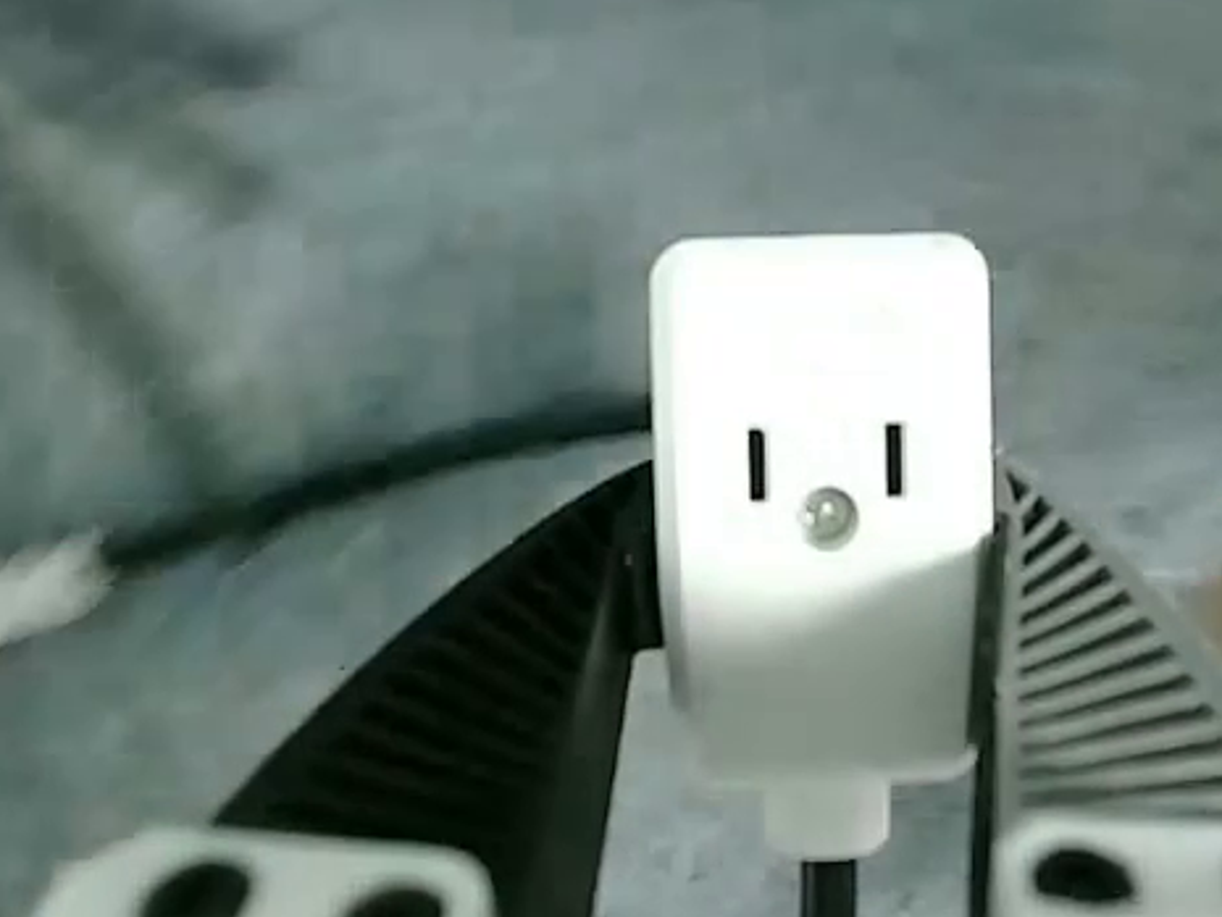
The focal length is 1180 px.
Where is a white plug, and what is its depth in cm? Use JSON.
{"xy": [821, 361], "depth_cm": 10.9}
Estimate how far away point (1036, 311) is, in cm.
19.0
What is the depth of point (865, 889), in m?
0.265
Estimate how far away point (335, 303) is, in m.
0.174
